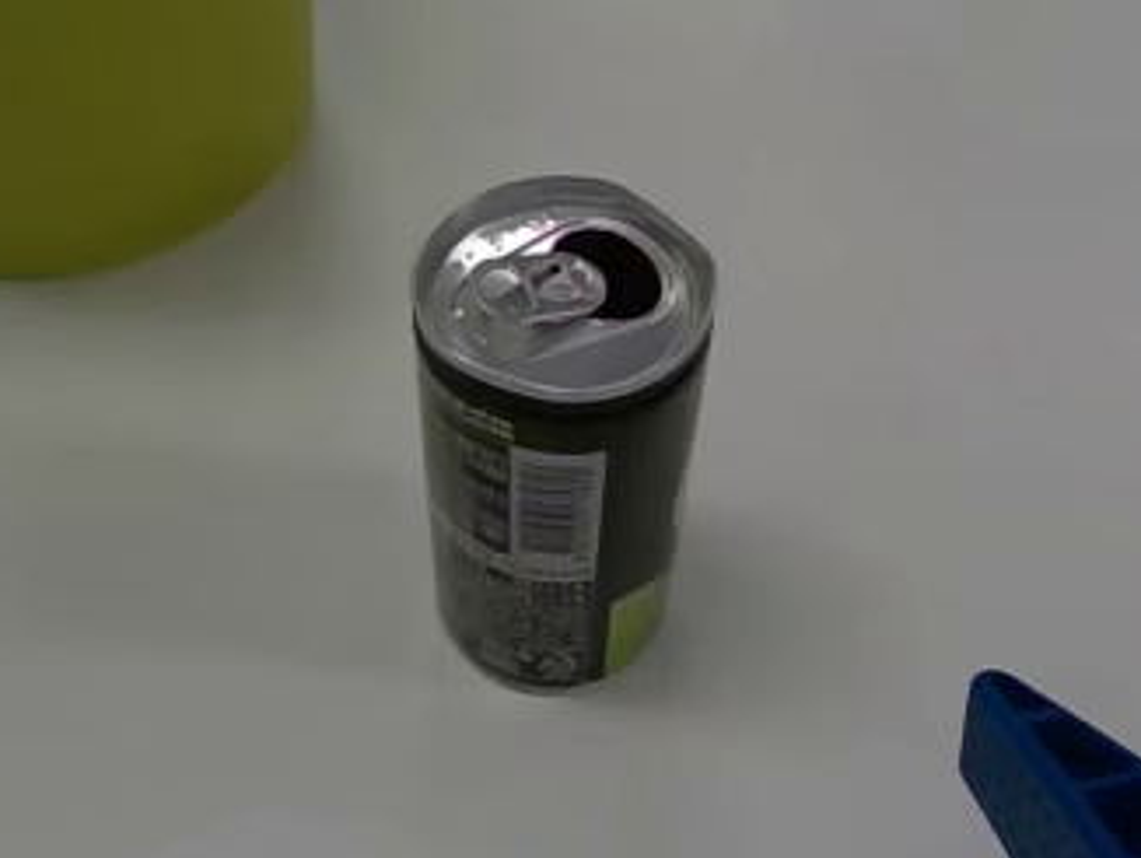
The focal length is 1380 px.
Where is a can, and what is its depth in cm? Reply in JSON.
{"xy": [558, 443], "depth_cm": 22.8}
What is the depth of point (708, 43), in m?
0.442
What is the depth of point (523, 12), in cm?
45.6
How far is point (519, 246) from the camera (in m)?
0.241
